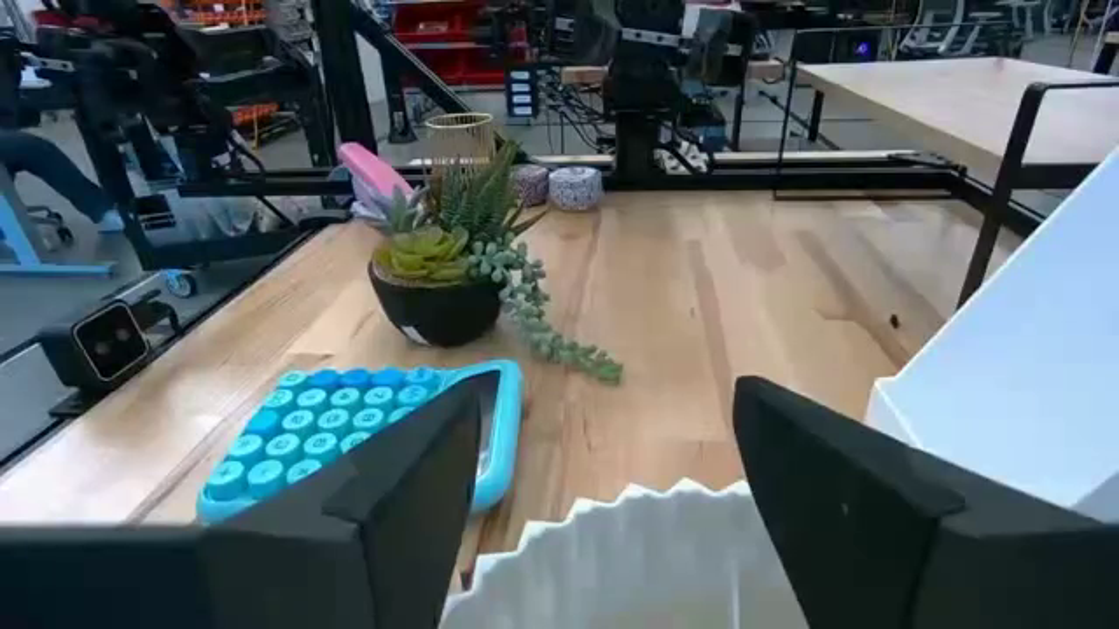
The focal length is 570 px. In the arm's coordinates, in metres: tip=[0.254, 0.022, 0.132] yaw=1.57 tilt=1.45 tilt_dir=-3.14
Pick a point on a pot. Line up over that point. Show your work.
Pot: pixel (441, 315)
Spot straight below the gripper: below the picture
Offset right in the picture ≈ -0.095 m
Offset up in the picture ≈ 0.258 m
Picture right, in the arm's axes = (cos(yaw), sin(yaw)) = (cos(1.57), sin(1.57)) = (0.001, 1.000)
Picture up, in the arm's axes = (-sin(yaw), cos(yaw)) = (-1.000, 0.001)
Move = offset right · picture right + offset up · picture up = -0.095 · (0.001, 1.000) + 0.258 · (-1.000, 0.001) = (-0.258, -0.095) m
New position = tip + move = (0.254, 0.022) + (-0.258, -0.095) = (-0.004, -0.073) m
Distance to move = √((-0.258)² + (-0.095)²) = 0.275 m
Lined up before moving (within 0.02 m)? 0.275 ≥ 0.02, so no
